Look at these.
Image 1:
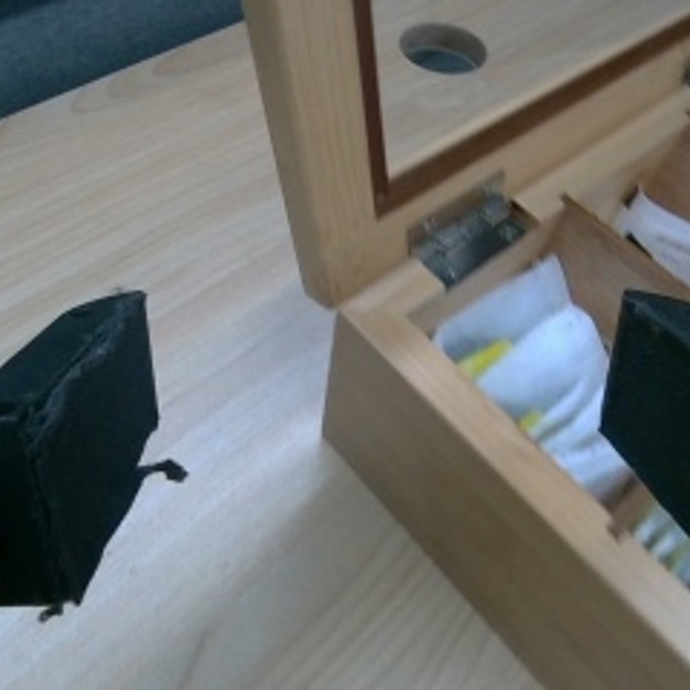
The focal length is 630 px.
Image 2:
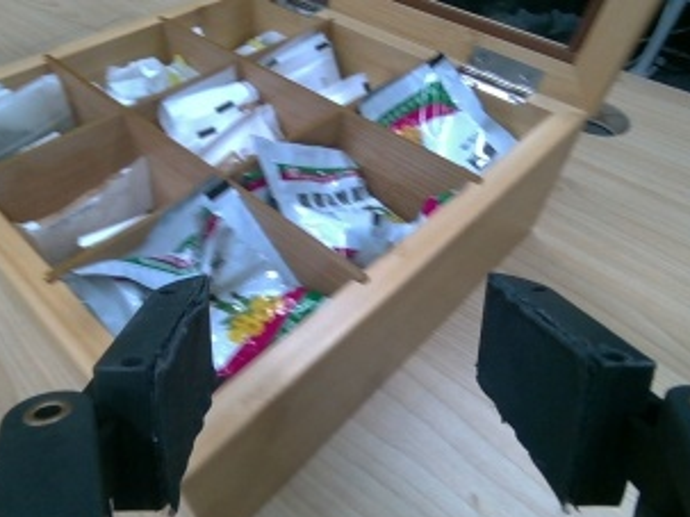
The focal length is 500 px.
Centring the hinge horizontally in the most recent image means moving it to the left.
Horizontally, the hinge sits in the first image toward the right.
